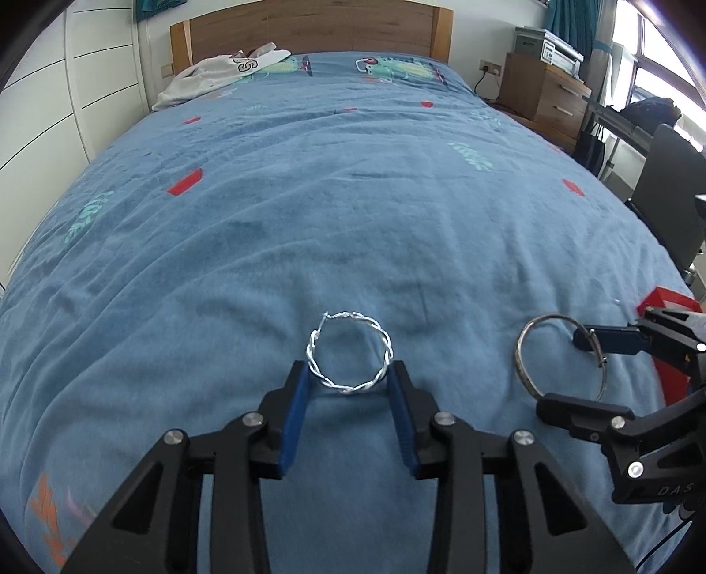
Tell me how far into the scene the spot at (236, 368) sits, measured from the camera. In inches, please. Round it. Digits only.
5

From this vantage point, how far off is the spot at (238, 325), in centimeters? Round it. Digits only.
14

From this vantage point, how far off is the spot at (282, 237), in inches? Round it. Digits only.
7

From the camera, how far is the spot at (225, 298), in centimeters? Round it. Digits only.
15

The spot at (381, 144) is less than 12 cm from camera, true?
no

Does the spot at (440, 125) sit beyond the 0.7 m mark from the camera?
no

